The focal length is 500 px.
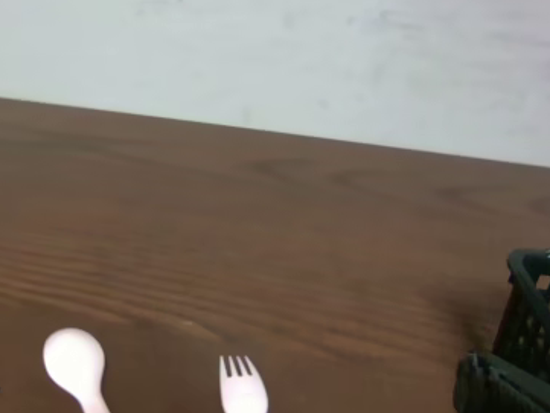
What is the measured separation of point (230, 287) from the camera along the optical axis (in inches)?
14.34

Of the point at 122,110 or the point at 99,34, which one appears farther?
the point at 122,110

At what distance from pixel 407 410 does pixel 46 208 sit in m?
0.324

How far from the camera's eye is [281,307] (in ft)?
1.164

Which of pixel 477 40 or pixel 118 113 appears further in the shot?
pixel 118 113

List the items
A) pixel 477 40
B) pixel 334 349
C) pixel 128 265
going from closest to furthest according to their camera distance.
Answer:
pixel 334 349 → pixel 128 265 → pixel 477 40

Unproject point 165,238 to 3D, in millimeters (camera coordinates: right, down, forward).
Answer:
(-92, 27, 404)

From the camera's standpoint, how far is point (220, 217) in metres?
0.441

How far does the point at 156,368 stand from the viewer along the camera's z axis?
0.293 metres

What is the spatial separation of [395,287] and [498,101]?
0.969 feet

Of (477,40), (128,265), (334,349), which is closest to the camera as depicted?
(334,349)

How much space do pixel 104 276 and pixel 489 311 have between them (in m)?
0.286

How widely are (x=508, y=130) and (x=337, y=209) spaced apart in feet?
0.819

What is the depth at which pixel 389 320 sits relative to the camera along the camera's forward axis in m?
0.360

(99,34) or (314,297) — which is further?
(99,34)

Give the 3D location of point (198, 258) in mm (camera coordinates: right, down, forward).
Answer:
(-61, 41, 388)

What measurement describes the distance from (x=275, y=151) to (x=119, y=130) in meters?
0.184

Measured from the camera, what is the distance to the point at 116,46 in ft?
1.833

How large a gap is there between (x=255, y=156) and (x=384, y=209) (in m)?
0.153

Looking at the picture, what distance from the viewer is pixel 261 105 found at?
1.919ft

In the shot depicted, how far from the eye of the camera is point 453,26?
0.533m

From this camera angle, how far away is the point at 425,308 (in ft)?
1.237

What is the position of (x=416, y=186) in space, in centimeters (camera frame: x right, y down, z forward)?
(14.6, -2.1, 53.6)
